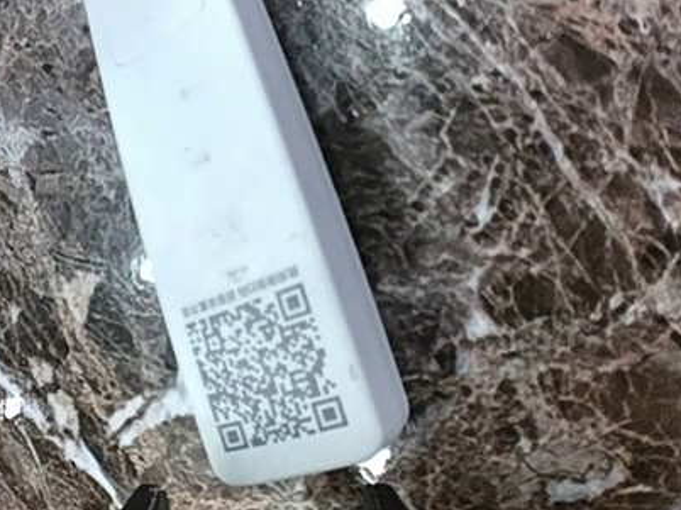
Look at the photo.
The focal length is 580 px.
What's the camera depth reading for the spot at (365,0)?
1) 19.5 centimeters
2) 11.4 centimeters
2) 11.4 centimeters
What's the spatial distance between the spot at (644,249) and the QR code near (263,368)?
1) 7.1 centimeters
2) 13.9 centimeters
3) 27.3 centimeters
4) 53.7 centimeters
1) 7.1 centimeters
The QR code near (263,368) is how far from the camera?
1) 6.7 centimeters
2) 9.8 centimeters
2) 9.8 centimeters
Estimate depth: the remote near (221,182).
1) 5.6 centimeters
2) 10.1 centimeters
2) 10.1 centimeters
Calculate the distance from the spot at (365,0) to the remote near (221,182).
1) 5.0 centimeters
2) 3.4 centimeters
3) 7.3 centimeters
1) 5.0 centimeters
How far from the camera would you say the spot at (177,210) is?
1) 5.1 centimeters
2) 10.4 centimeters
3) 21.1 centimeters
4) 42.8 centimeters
2) 10.4 centimeters
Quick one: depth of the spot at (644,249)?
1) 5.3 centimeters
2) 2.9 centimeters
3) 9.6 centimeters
3) 9.6 centimeters
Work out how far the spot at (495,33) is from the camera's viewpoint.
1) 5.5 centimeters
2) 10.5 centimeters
2) 10.5 centimeters
